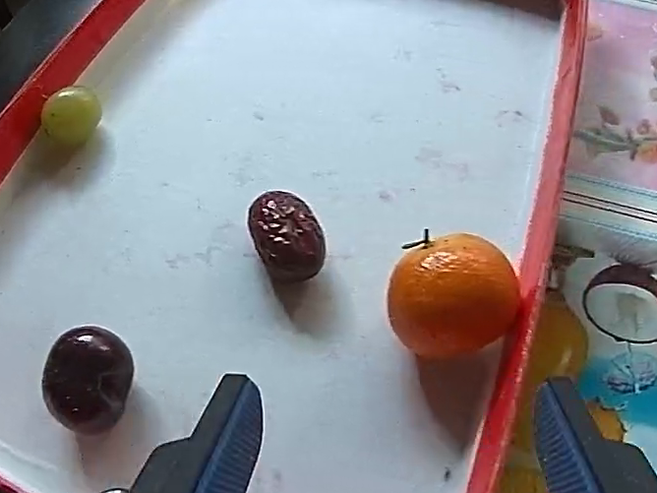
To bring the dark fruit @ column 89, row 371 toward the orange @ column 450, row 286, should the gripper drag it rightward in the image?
yes
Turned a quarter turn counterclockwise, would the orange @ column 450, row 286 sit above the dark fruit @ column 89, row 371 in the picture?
yes
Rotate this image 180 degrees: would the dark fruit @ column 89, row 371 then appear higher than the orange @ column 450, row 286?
yes
